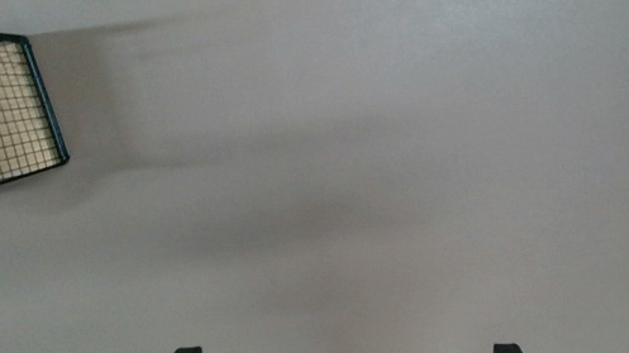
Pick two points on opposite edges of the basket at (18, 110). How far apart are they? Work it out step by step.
Real span ≈ 16.7 cm
Edges: (21, 36), (21, 177)
Span in pixels = 177 - 36 = 141 px
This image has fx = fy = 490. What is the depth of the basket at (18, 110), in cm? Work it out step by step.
Depth = focal length × real span / span in pixels = 490 × 16.7 / 141 = 58.0 cm
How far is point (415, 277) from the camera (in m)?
0.639
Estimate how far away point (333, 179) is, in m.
0.610
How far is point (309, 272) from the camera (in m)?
0.642
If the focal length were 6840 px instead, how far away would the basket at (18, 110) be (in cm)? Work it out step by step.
Depth = focal length × real span / span in pixels = 6840 × 16.7 / 141 = 810.1 cm
